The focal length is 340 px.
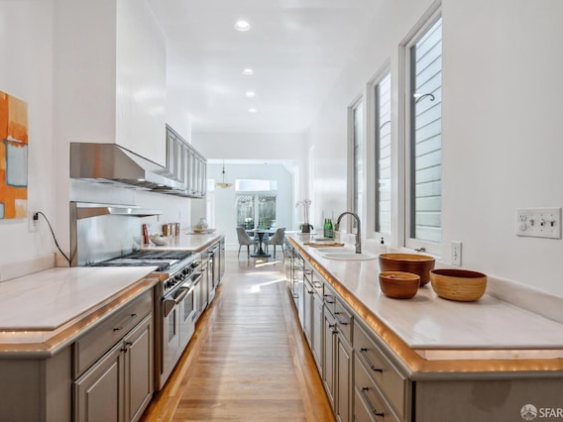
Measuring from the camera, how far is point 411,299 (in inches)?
58.8

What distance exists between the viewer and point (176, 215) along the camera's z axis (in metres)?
5.75

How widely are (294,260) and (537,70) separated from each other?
3544 millimetres

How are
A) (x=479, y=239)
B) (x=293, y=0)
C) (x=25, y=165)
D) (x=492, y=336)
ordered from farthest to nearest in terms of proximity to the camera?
1. (x=293, y=0)
2. (x=25, y=165)
3. (x=479, y=239)
4. (x=492, y=336)

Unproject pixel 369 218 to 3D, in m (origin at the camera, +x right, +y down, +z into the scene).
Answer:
(0.88, 0.08, 3.49)

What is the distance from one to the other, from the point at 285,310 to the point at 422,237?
247cm

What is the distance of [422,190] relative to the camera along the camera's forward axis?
2.42m

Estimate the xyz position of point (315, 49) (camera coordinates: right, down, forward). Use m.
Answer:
(0.38, -1.82, 3.86)

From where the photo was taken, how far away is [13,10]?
1907 mm

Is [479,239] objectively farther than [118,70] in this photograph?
No

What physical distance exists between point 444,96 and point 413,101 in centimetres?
61

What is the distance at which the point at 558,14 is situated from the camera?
3.93 ft

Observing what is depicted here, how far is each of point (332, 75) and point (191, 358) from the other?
12.6 ft

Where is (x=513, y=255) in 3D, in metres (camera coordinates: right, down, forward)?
(0.93, 0.18, 1.40)

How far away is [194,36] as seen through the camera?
11.6 ft

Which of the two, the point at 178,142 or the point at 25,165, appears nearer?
the point at 25,165

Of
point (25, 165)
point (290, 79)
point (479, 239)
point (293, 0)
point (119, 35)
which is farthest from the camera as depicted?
point (290, 79)

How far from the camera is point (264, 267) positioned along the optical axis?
7718mm

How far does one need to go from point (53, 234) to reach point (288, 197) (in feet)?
31.7

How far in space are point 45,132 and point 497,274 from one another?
8.85 ft

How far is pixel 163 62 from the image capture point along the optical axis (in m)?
3.52

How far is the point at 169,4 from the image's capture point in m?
2.97
